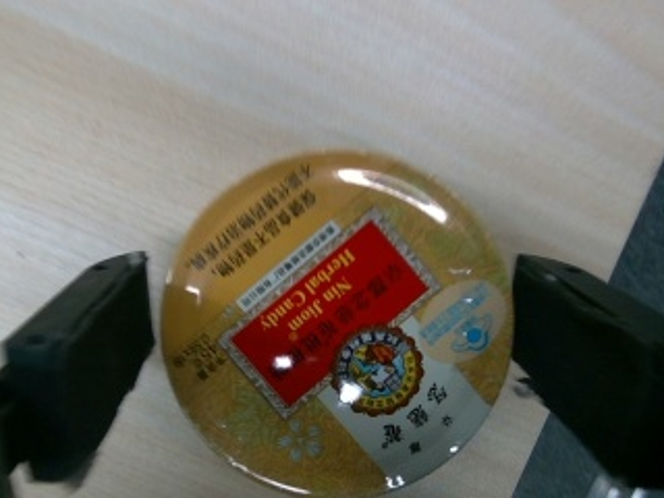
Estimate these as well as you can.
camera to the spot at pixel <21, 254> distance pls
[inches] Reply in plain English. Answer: That's 4.1 inches.
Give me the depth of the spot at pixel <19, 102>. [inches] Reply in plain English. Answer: Roughly 4.0 inches.
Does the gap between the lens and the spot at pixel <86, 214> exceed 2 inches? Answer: Yes.
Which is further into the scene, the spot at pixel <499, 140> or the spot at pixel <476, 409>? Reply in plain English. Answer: The spot at pixel <499, 140> is farther.
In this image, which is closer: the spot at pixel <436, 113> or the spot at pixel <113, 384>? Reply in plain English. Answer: The spot at pixel <113, 384> is closer to the camera.
